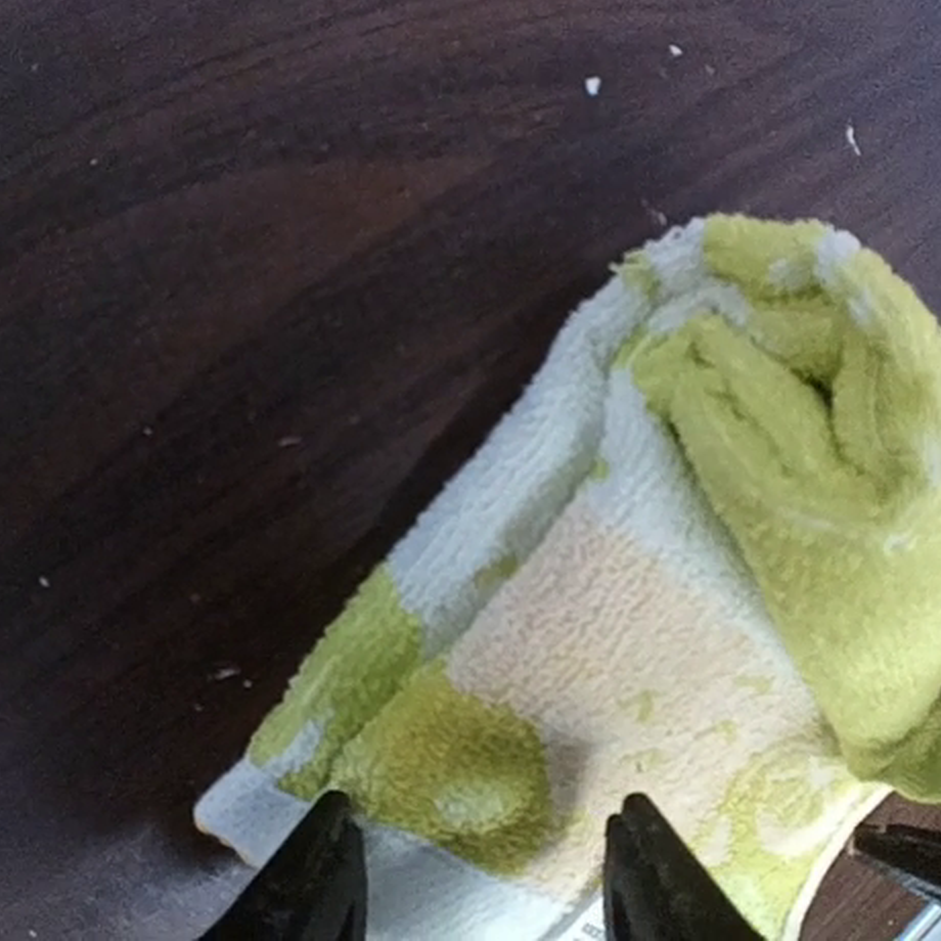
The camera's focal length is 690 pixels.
1. sideways move needed to align with the lemon towel at (696, 588)? Give it in cm.
right 3.1cm
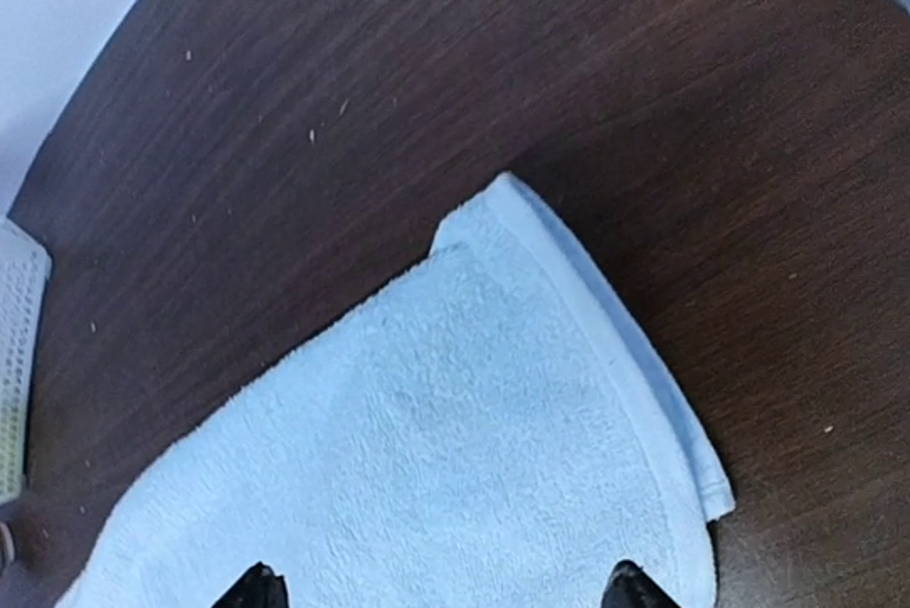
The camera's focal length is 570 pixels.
2. sideways move needed to align with the towel at (448, 469)? Give it in cm.
right 0.4cm
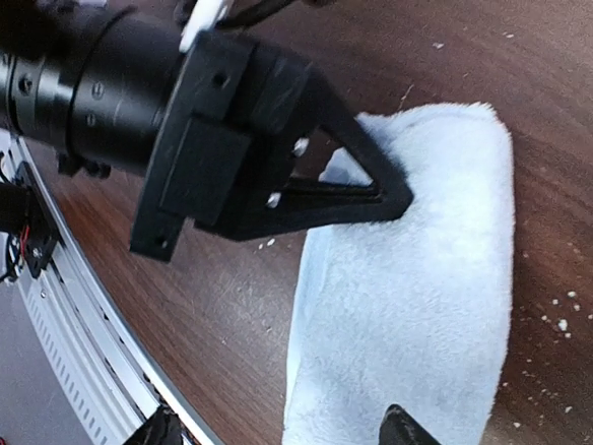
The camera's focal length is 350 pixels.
3. sideways move needed to align with the towel at (404, 300)? Give it in cm.
right 5.4cm
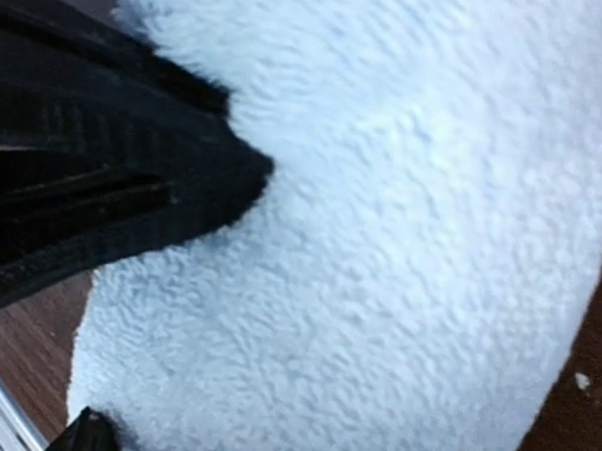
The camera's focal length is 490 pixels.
4. sideways move needed to align with the towel at (408, 3)? Give it in cm.
right 2.2cm
